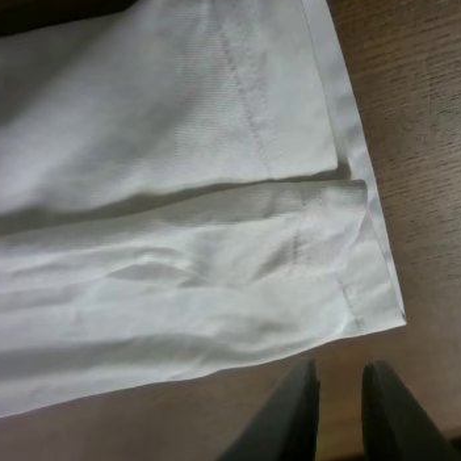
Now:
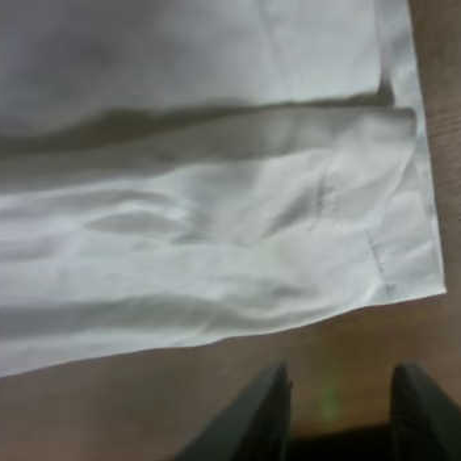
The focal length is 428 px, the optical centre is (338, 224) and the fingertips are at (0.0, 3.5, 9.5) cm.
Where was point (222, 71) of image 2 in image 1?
[220, 161]
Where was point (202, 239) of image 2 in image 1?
[202, 283]
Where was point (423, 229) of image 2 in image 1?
[382, 271]
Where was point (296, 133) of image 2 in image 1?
[275, 201]
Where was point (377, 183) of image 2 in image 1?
[340, 236]
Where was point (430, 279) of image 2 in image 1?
[391, 313]
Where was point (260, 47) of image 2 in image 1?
[249, 144]
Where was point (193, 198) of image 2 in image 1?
[196, 252]
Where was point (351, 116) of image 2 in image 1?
[317, 188]
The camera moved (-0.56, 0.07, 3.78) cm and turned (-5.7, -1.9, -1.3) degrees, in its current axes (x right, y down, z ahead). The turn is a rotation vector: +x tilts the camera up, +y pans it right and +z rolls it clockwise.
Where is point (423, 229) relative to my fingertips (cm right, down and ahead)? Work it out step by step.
In image 1: (382, 271)
Lens distortion: small
Corrected for the turn = (382, 271) rotated by (5.7, 1.9, 1.3) degrees = (396, 229)
Disparity in x = 396 − 423 = -27 px
Pixels from centre = 396 − 338 = 58 px
Depth = (focal length × move right − pixels from centre × move ahead) ÷ disparity = (428 × (-0.56) − 58 × 3.78) ÷ (-27) = (-239.68 − 219.24) ÷ (-27) = -458.92 ÷ (-27) = 17.0 cm
Right of the camera = (x − centre x) × depth ÷ focal length = (423 − 338) × 17.0 ÷ 428 = 3.4 cm
Down from the camera = (y − centre y) × depth ÷ focal length = (229 − 224) × 17.0 ÷ 428 = 0.2 cm
From the fingertips = (right, down, depth) − fingertips = (3.4, 0.2, 17.0) − (0.0, 3.5, 9.5) = (3.4, -3.3, 7.5) cm
Between the fingers? no
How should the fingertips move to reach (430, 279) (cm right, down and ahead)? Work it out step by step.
In image 1: (391, 313)
Lens distortion: small
Corrected for the turn = (391, 313) rotated by (5.7, 1.9, 1.3) degrees = (403, 271)
Disparity in x = 403 − 430 = -27 px
Pixels from centre = 403 − 338 = 65 px
Depth = (focal length × move right − pixels from centre × move ahead) ÷ disparity = (428 × (-0.56) − 65 × 3.78) ÷ (-27) = (-239.68 − 245.7) ÷ (-27) = -485.38 ÷ (-27) = 18.0 cm
Right of the camera = (x − centre x) × depth ÷ focal length = (430 − 338) × 18.0 ÷ 428 = 3.9 cm
Down from the camera = (y − centre y) × depth ÷ focal length = (279 − 224) × 18.0 ÷ 428 = 2.3 cm
From the fingertips = (right, down, depth) − fingertips = (3.9, 2.3, 18.0) − (0.0, 3.5, 9.5) = (3.9, -1.2, 8.5) cm
Between the fingers? no
